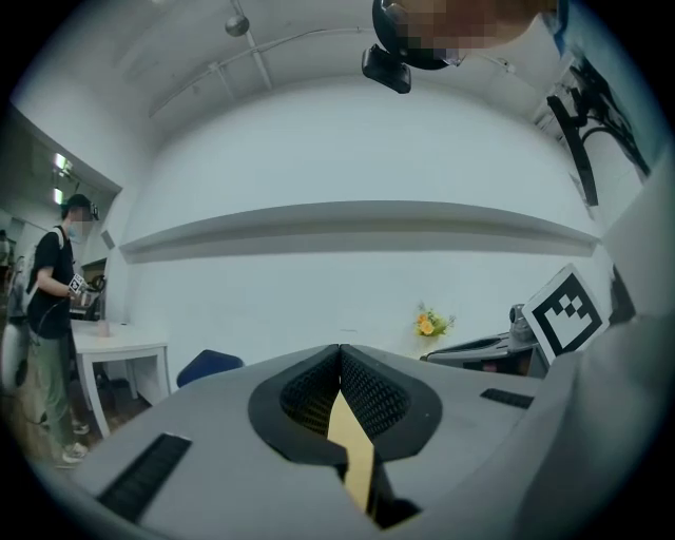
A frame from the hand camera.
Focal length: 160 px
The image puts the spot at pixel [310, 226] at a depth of 793mm.
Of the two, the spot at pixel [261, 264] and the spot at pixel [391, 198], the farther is the spot at pixel [261, 264].
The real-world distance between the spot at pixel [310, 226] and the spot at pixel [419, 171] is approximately 596mm.
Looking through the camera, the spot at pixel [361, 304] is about 689mm away.
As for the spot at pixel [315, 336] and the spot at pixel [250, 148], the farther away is the spot at pixel [250, 148].
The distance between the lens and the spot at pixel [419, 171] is 630mm.
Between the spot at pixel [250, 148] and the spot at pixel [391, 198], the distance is 924mm.
